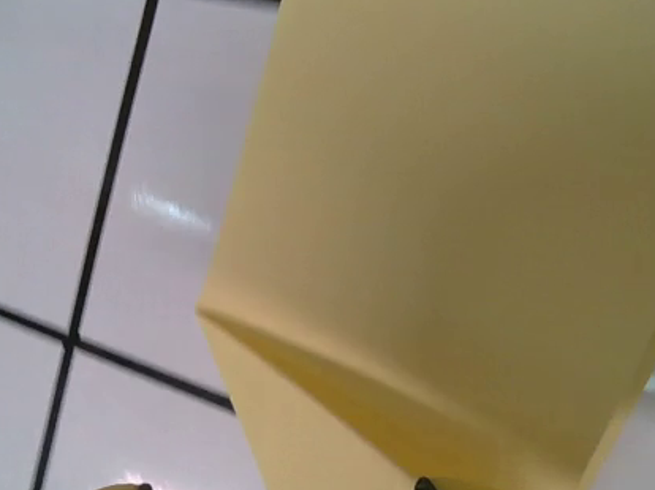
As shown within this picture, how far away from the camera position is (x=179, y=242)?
16.0cm

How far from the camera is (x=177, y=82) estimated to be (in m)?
0.161

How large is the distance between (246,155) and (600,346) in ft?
0.292

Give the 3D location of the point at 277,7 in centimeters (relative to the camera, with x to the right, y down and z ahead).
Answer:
(-1.2, -5.8, 15.4)

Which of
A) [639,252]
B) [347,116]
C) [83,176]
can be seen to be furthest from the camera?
[83,176]

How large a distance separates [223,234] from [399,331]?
0.050 metres

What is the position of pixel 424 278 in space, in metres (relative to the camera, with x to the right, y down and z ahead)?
(0.021, 0.008, 0.138)

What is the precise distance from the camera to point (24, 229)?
17.2 centimetres

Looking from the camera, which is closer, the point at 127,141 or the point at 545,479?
the point at 545,479

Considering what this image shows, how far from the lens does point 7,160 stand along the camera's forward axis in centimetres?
17.4

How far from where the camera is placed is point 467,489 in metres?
0.084

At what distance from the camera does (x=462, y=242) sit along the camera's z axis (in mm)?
136

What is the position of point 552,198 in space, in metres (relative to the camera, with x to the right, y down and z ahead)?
(0.045, -0.009, 0.130)

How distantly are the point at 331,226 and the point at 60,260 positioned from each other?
3.12 inches

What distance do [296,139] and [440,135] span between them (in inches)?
1.32

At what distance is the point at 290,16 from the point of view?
149mm

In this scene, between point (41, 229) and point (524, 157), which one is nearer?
point (524, 157)

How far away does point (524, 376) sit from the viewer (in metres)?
0.130

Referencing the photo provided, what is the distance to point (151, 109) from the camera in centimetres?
16.3

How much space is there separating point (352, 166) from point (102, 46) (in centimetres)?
7.8

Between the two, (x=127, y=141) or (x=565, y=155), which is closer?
(x=565, y=155)

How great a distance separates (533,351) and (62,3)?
0.493 ft

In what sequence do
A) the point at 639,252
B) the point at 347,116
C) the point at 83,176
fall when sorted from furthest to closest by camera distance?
the point at 83,176 > the point at 347,116 > the point at 639,252
